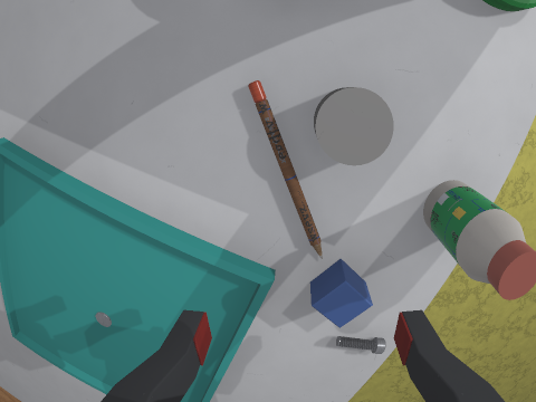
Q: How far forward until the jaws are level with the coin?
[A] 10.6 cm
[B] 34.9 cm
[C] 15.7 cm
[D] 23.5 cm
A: A
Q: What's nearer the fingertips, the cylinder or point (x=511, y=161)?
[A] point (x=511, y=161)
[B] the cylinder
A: B
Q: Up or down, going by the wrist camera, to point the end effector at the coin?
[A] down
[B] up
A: A
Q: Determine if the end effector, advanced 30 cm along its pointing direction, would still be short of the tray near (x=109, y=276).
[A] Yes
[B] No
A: B
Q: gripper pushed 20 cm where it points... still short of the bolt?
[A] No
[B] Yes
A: A
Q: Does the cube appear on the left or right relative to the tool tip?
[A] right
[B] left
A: A
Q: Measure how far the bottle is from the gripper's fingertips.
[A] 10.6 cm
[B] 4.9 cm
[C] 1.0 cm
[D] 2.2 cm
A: A
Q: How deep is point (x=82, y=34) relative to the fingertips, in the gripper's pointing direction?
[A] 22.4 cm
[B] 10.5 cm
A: B
